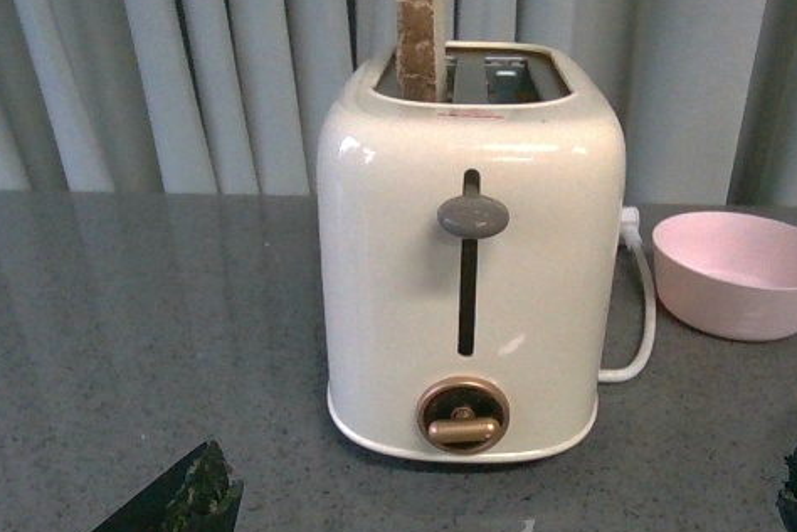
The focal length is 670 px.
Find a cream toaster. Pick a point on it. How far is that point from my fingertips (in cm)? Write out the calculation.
Where the fingertips would meet: pixel (495, 451), depth ≈ 10.2 cm
Cream toaster: pixel (468, 207), depth ≈ 21.7 cm
Forward = object depth - fingertip depth = 21.7 - 10.2 = 11.5 cm
Right of the fingertips ≈ 0.1 cm
Down from the fingertips ≈ -5.4 cm
Total distance = √(forward² + right² + down²) = √(11.5² + 0.1² + (-5.4)²) = 12.7 cm
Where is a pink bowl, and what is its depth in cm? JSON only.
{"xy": [715, 290], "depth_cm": 39.3}
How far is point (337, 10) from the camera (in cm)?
53.6
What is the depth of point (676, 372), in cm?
38.0
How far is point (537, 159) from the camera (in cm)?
23.2
